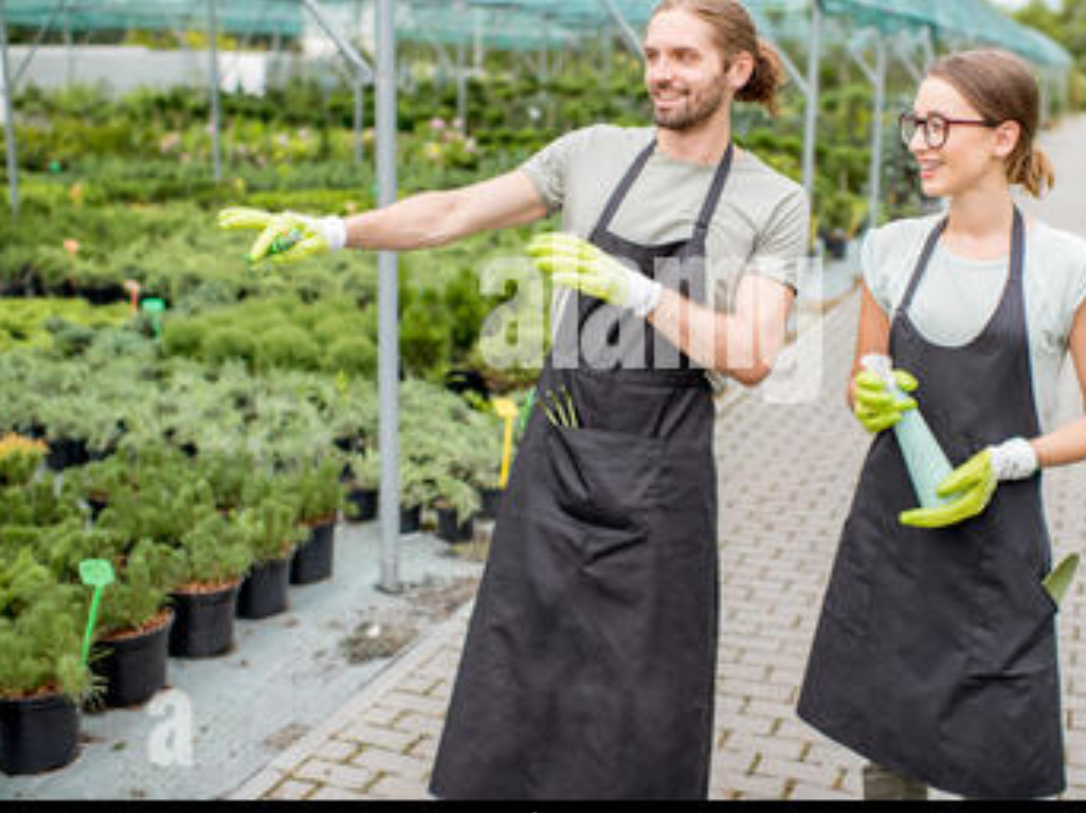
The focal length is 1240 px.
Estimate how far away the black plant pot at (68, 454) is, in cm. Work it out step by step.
Edges: (46, 456), (90, 456)
Real span ≈ 18.4 cm
Apparent span = 90 - 46 = 44 px
Depth = focal length * real span / apparent span = 1240 * 18.4 / 44 = 518.5 cm
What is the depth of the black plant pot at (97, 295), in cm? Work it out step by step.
Edges: (79, 296), (125, 294)
Real span ≈ 29.6 cm
Apparent span = sqrt((125 - 79)^2 + (296 - 294)^2) = 46 px
Depth = focal length * real span / apparent span = 1240 * 29.6 / 46 = 797.9 cm
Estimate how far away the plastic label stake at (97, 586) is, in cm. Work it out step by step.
Edges: (85, 559), (88, 663)
Real span ≈ 23.6 cm
Apparent span = sqrt((88 - 85)^2 + (663 - 559)^2) = 104 px
Depth = focal length * real span / apparent span = 1240 * 23.6 / 104 = 281.4 cm
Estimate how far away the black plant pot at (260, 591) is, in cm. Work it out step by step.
Edges: (263, 559), (263, 619)
Real span ≈ 18.8 cm
Apparent span = 619 - 559 = 60 px
Depth = focal length * real span / apparent span = 1240 * 18.8 / 60 = 388.5 cm
